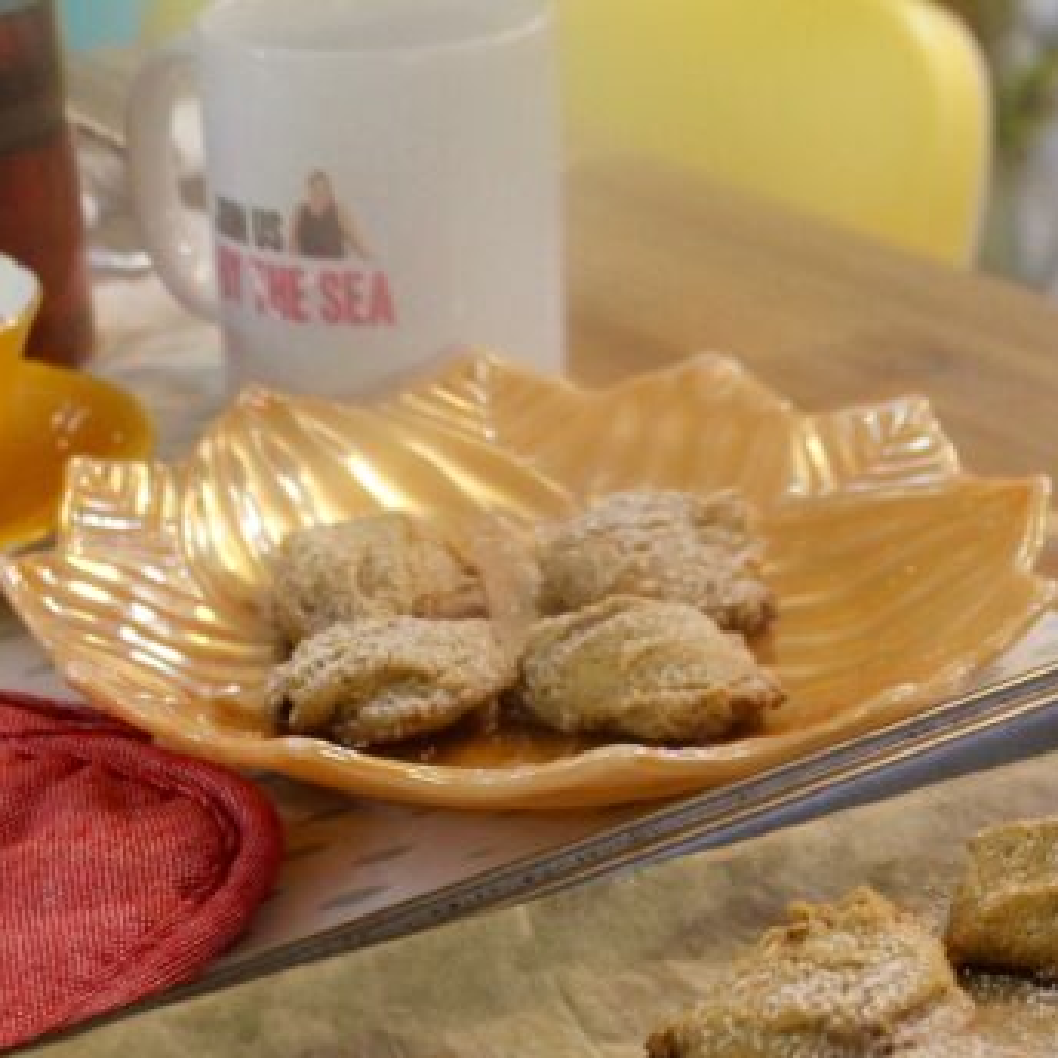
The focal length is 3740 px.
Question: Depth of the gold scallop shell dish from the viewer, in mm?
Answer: 776 mm

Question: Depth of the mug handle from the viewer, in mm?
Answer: 823 mm

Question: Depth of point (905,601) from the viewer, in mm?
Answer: 722 mm

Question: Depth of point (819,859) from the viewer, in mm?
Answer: 653 mm

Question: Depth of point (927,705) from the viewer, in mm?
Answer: 677 mm

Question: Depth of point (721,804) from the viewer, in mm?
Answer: 651 mm

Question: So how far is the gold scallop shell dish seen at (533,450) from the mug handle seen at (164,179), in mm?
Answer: 116 mm

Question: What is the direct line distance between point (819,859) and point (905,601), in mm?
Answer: 86 mm

